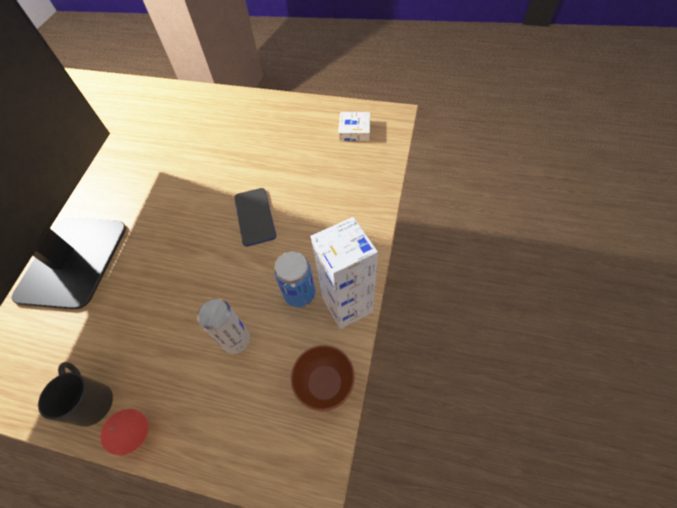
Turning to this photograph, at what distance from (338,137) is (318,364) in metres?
0.601

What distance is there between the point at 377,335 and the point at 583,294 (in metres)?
0.890

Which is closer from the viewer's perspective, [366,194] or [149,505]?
[366,194]

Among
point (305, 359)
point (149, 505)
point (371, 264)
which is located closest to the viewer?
point (371, 264)

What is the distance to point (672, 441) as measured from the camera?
125.2 cm

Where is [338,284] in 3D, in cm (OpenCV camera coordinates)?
(-0.1, 4.4, 54.1)

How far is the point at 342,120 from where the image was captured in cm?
97.0

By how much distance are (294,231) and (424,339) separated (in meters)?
0.887

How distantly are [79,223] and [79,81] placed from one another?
62.1cm

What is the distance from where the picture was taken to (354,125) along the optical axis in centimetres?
95.7

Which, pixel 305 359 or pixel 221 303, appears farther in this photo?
pixel 305 359

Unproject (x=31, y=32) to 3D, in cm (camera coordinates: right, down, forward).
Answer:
(-55.9, -40.3, 67.0)

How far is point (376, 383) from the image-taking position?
1396mm

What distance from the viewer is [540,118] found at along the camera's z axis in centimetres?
214.7

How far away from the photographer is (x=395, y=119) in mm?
1004

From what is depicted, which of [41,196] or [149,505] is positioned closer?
[41,196]

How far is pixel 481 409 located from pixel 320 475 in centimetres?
96.3

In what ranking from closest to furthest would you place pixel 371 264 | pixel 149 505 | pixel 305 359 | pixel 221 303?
pixel 371 264 → pixel 221 303 → pixel 305 359 → pixel 149 505

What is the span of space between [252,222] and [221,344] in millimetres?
301

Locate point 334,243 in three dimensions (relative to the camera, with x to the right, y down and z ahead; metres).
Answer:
(-0.006, -0.015, 0.535)

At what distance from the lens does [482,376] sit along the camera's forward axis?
54.84 inches

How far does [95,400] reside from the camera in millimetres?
599

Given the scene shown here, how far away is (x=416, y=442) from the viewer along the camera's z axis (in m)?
1.285
